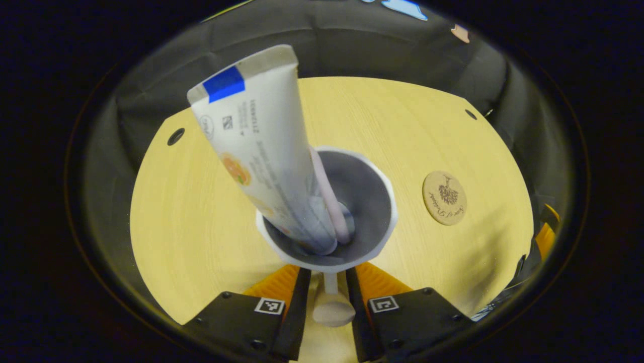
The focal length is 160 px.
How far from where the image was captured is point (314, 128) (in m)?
0.24

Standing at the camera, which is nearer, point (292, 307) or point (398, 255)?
point (292, 307)

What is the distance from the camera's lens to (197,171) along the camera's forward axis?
0.20m

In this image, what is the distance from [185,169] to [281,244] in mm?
248

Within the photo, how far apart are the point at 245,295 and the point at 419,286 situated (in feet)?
0.65

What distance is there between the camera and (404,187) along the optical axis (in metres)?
0.20

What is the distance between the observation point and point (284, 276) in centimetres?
10.3

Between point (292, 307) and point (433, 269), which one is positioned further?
point (433, 269)

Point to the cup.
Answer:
[370,201]

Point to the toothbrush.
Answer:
(329, 199)

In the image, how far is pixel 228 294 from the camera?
2.52 inches

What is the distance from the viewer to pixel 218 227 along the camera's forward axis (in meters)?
0.16

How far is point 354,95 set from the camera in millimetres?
294

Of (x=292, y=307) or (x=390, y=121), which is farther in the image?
(x=390, y=121)

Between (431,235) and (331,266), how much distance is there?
0.17 m

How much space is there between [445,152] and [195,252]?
0.44 meters

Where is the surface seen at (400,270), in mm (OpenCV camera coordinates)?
(92, 113, 151)

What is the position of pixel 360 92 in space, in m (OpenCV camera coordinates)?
(0.086, -0.242, 0.302)

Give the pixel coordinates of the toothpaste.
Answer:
[256,146]

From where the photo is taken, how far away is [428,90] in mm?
360
